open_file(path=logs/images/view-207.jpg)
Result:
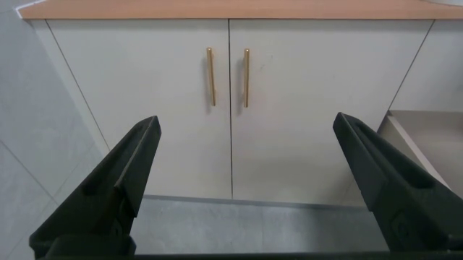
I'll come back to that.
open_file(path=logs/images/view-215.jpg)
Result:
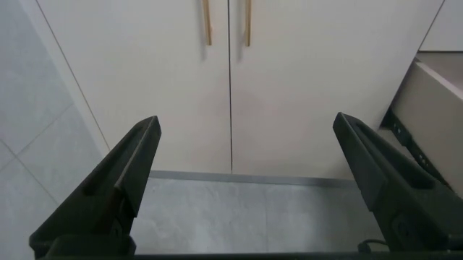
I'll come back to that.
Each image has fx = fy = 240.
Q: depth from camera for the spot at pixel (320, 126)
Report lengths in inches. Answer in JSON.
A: {"answer_in": 24.9}
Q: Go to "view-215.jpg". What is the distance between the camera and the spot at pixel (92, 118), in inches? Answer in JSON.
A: {"answer_in": 26.2}
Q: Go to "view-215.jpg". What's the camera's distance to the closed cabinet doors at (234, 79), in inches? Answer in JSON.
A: {"answer_in": 22.1}
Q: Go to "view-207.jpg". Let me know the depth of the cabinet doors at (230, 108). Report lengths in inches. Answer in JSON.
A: {"answer_in": 24.2}
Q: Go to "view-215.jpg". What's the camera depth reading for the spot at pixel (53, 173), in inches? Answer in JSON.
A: {"answer_in": 23.1}
